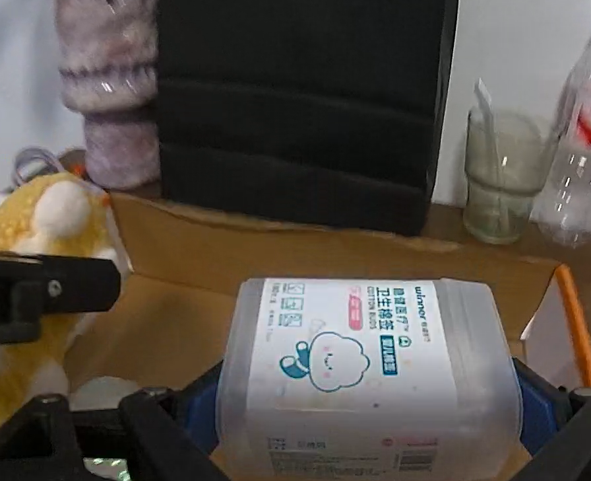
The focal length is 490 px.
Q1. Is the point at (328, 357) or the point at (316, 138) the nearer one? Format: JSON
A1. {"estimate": "point at (328, 357)"}

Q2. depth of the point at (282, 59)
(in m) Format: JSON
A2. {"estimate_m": 0.376}

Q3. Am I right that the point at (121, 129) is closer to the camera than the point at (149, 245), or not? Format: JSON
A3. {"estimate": false}

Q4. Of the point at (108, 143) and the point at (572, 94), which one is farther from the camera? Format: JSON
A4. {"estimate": "point at (108, 143)"}

